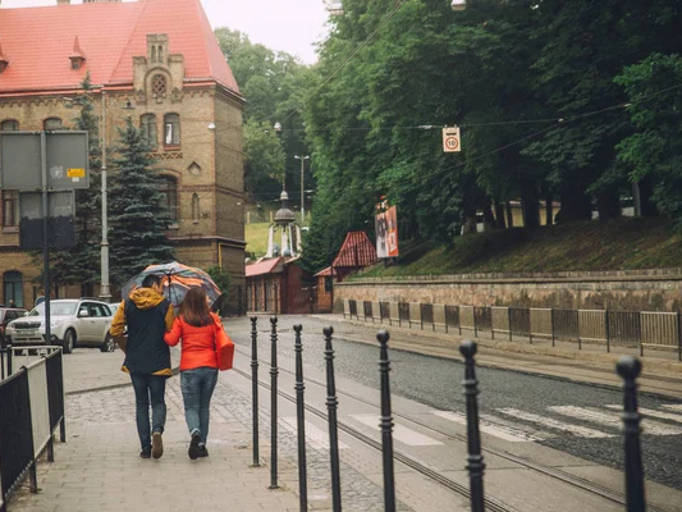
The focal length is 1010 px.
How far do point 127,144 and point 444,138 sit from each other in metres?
24.0

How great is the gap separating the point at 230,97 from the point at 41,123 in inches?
447

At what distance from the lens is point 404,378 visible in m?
18.7

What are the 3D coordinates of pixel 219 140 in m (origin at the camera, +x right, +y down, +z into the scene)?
(-7.19, -6.85, 59.89)

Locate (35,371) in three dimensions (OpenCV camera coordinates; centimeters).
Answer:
(-269, 102, 887)

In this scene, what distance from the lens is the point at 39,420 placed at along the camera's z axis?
9093 mm

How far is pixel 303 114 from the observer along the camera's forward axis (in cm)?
5295

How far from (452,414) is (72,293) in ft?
157

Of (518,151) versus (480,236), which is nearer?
(518,151)

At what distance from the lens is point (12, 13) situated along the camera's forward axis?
6587 centimetres

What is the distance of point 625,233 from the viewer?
108 feet

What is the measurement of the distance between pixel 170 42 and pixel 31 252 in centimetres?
1536

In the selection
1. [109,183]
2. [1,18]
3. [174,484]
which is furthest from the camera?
[1,18]

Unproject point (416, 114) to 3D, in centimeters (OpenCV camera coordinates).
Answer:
(274, -513, 3682)

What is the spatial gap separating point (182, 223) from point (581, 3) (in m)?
34.5

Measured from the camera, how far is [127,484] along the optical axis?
8.52 metres

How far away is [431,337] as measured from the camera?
1345 inches

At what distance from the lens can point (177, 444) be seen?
10.9 m

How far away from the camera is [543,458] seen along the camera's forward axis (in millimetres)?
9735

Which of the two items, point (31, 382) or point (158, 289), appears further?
point (158, 289)

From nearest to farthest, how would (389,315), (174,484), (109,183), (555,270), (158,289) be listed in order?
1. (174,484)
2. (158,289)
3. (555,270)
4. (389,315)
5. (109,183)

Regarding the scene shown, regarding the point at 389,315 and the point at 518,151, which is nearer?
the point at 518,151

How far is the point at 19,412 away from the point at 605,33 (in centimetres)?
2519
